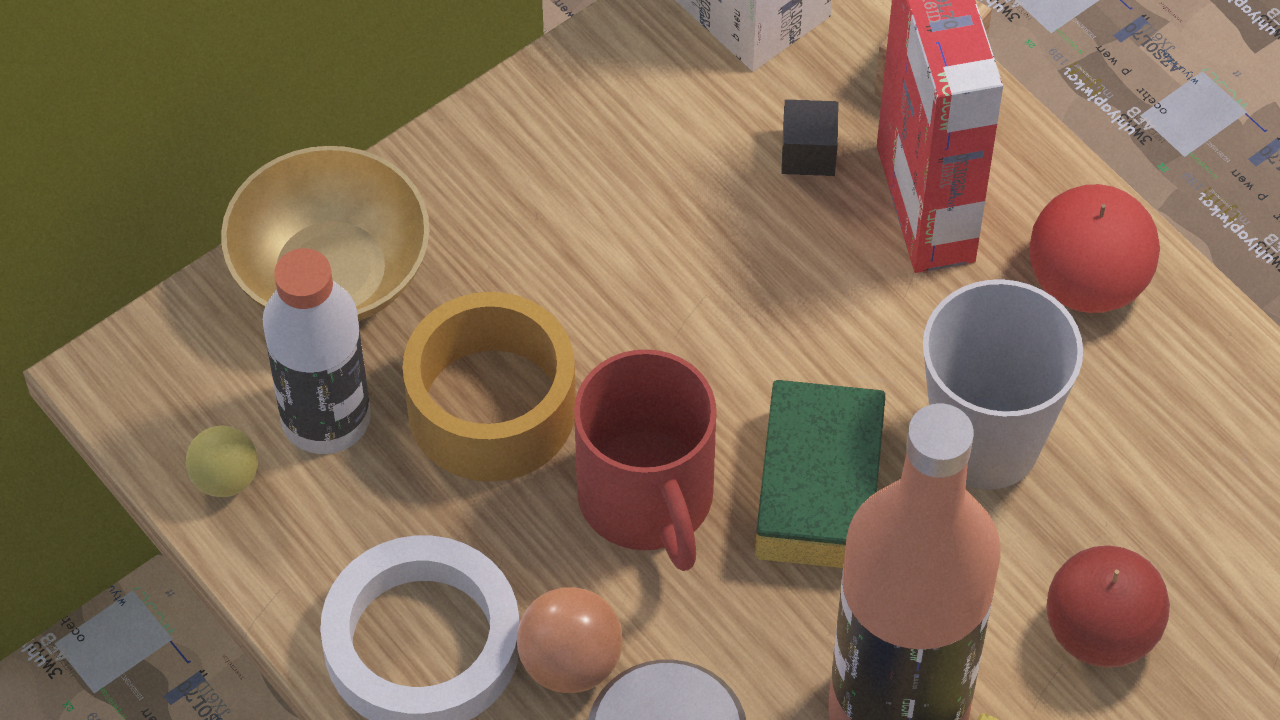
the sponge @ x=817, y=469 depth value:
1.86 meters
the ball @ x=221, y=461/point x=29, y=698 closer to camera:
The ball @ x=221, y=461
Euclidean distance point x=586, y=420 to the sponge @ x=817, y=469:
0.13 meters
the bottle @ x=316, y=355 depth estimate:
1.81 meters
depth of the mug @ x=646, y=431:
1.91 meters
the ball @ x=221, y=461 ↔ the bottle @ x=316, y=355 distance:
0.09 meters
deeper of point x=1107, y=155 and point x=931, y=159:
Point x=1107, y=155
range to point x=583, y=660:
1.79 meters
